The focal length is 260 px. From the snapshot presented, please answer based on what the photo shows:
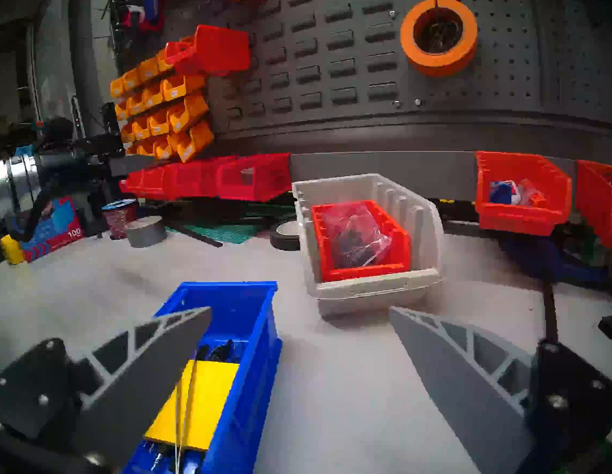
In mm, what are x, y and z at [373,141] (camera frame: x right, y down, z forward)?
(137, -194, 526)

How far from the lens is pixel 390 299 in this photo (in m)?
0.294

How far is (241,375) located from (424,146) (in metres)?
0.492

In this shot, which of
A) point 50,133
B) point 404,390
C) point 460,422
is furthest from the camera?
point 50,133

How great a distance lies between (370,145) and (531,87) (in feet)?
0.975

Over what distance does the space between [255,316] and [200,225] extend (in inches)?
18.68

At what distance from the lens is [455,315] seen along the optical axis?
0.293 metres

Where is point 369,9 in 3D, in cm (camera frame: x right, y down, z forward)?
(11.1, -39.5, 40.1)

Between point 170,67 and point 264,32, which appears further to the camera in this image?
point 170,67

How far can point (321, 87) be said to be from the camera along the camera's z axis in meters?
0.501

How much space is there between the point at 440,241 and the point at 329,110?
369mm

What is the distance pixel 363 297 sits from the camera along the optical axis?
267 millimetres

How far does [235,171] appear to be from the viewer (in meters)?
0.552

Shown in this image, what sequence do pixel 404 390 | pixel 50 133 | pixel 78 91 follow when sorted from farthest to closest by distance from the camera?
pixel 78 91 → pixel 50 133 → pixel 404 390

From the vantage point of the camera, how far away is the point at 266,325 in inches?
8.72

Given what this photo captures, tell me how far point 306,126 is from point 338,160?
0.114 metres

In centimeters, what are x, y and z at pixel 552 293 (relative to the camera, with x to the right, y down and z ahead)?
(30.3, 6.8, 27.5)

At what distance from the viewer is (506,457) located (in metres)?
0.047

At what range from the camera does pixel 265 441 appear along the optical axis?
7.31 inches

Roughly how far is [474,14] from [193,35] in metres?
0.634

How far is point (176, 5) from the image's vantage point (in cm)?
57.7

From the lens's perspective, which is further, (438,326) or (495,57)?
(495,57)

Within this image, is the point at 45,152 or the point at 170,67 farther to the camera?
the point at 170,67
